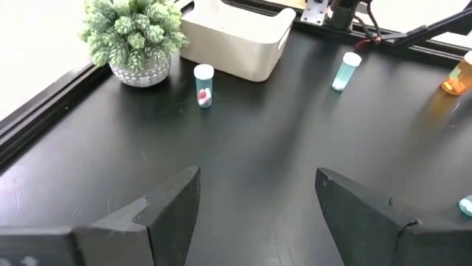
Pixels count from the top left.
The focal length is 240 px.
The pink pill at (201, 94): how far in front of the fingers, along the direction the hand points?
(a) 25.3 cm
(b) 42.9 cm
a
Is the pink pill at (201, 94) to your left, gripper-wise?
(a) Yes
(b) No
a
